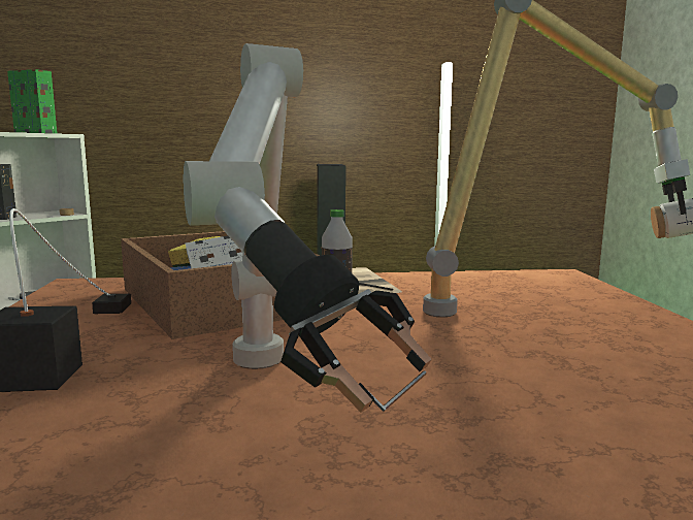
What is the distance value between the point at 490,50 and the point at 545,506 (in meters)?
0.833

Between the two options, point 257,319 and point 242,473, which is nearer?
point 242,473

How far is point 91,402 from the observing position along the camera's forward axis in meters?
0.762

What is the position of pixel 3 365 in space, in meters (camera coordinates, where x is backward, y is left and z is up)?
(-0.788, 0.461, -0.143)

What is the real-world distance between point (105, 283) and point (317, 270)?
3.588 feet

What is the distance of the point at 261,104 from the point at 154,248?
81.4cm

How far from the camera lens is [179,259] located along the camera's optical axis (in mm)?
1234

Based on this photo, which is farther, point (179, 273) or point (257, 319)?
point (179, 273)

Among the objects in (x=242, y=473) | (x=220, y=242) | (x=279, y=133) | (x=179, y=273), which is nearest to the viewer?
(x=242, y=473)

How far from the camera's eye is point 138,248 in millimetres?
1197

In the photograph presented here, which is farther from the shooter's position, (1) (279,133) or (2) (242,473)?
(1) (279,133)

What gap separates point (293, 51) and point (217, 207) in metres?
0.289

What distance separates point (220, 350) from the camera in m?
0.948

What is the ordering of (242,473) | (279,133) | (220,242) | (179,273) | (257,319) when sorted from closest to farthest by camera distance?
(242,473) < (279,133) < (257,319) < (179,273) < (220,242)

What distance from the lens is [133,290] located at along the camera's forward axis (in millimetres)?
1246

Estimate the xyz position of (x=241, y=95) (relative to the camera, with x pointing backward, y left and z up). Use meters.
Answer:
(-0.635, 0.117, 0.185)

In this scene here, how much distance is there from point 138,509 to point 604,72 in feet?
3.664

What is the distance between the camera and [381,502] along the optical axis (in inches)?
21.28

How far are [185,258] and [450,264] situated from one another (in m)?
0.569

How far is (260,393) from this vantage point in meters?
0.783

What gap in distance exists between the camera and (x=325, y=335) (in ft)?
3.335

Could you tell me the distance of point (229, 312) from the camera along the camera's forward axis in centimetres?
104.6

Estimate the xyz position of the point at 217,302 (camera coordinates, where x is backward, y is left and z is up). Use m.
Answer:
(-1.031, 0.234, -0.078)
